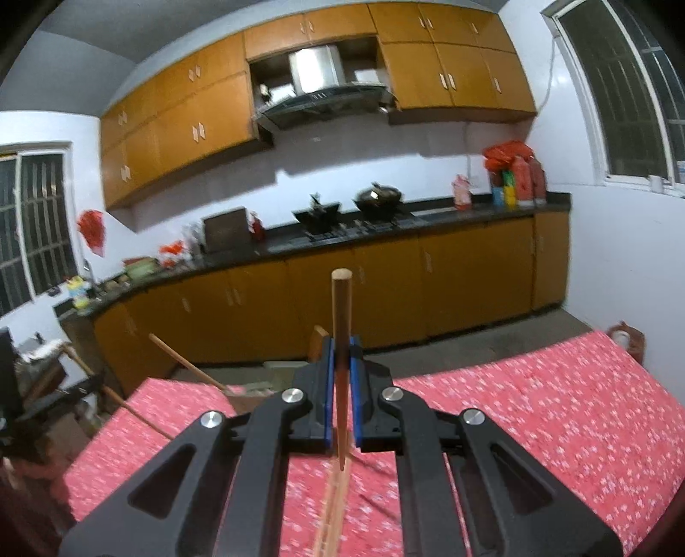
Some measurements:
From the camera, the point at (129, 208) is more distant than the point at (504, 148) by 0.37 meters.
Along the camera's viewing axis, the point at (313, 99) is 1.30 meters out.
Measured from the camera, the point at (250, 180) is 1.88 meters away.
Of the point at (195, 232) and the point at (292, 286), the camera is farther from the point at (195, 232).
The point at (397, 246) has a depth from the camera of 1.41 meters.
